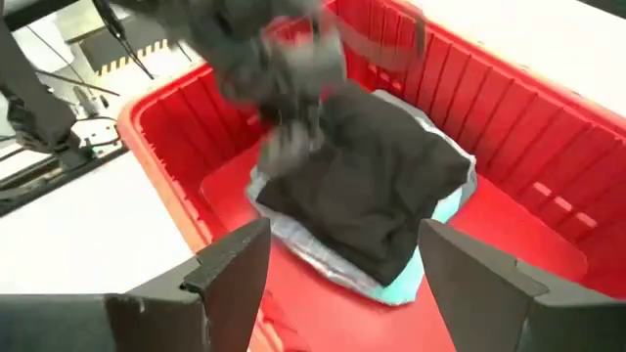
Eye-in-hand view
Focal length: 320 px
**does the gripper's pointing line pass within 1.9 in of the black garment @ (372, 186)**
Nope.

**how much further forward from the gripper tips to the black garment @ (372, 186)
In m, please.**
0.281 m.

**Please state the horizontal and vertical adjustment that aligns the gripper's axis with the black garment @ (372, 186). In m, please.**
Right by 0.063 m, then down by 0.098 m.

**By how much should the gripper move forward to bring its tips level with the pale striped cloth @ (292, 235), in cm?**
28.0 cm.

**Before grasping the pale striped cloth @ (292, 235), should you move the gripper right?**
Nope.

